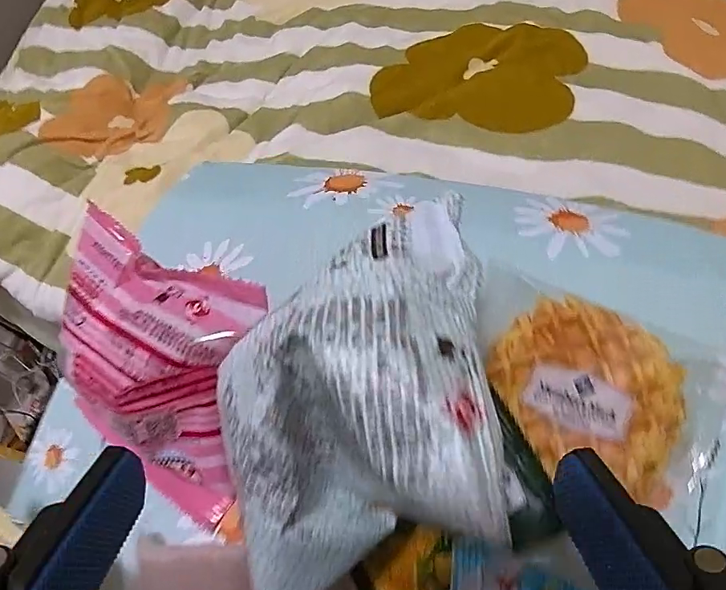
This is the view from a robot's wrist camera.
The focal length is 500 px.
Give the pixel coordinates of a grey pack. Not visible? Then just say 'N/A'.
Answer: (370,400)
What's the distance to the surface at (656,241) from the camera position, in cm?
Answer: 22.5
Compare the depth of the surface at (476,155) and the surface at (42,545). Which is farther?
Answer: surface at (476,155)
